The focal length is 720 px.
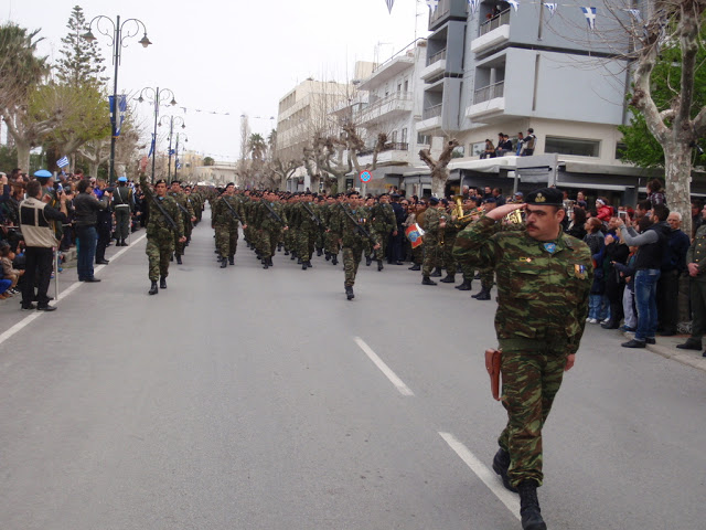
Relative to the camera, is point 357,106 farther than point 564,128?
Yes

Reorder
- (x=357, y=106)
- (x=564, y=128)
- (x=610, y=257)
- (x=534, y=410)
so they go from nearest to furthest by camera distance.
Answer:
(x=534, y=410), (x=610, y=257), (x=564, y=128), (x=357, y=106)

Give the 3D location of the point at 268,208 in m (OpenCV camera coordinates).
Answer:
(-2.21, -1.49, 18.94)

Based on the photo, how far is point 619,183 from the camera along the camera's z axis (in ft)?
64.6

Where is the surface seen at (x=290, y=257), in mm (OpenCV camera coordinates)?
(-1898, -218, 22062)

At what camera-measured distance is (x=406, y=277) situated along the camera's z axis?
1752 cm

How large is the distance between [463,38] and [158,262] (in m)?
30.9

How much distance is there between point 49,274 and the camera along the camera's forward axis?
34.9 feet

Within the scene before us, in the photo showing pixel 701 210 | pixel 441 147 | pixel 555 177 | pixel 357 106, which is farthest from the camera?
pixel 357 106

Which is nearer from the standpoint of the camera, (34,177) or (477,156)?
(34,177)

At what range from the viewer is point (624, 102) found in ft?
110

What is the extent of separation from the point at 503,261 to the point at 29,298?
8318mm

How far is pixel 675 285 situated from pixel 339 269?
9319 millimetres

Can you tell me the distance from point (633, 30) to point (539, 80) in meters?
20.6

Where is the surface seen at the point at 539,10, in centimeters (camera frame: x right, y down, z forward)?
(841, -1144, 3259)

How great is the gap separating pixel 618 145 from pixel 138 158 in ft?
178

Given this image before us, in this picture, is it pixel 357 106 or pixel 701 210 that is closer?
pixel 701 210

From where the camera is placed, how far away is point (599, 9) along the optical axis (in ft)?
103

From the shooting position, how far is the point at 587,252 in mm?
4375

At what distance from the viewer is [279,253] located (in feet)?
78.2

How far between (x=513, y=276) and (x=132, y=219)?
2560cm

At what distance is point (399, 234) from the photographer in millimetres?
21547

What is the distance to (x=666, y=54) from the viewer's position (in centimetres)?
2514
